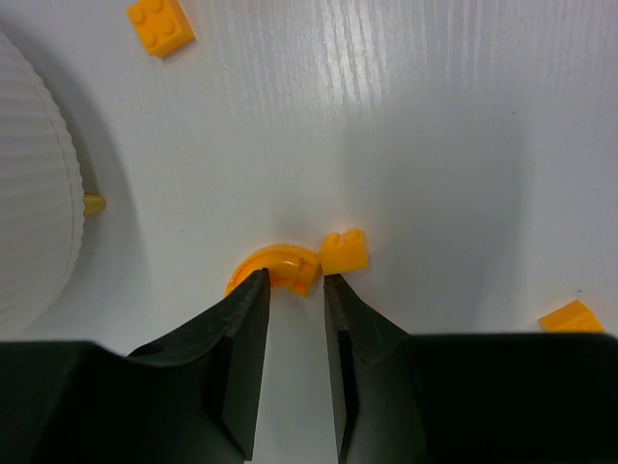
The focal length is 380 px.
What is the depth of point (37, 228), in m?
0.12
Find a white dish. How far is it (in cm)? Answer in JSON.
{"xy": [35, 213], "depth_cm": 12.0}
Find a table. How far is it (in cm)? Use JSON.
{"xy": [464, 116], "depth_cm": 12.6}
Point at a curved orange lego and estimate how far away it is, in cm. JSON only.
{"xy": [275, 264], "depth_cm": 14.8}
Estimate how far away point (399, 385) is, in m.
0.04
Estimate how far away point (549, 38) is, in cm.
11.5
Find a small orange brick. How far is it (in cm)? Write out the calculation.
Location: (344, 250)
Edges: (318, 255), (366, 247)
Size in the image = sqrt((366 - 318)^2 + (255 - 247)^2) = 49 px
Actual size ≈ 1.8 cm
Distance = focal length * actual size / size in the image = 380 * 1.8 / 49 = 14.0 cm
